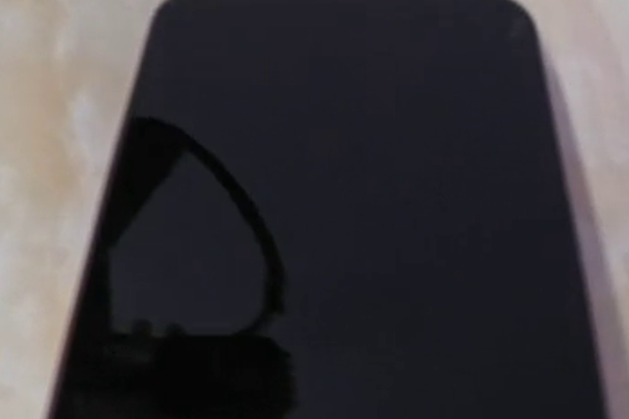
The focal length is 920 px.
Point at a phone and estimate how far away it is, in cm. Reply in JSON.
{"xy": [330, 418], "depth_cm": 11.2}
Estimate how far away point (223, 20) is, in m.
0.168
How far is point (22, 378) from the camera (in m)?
0.145
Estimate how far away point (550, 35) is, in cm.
18.7
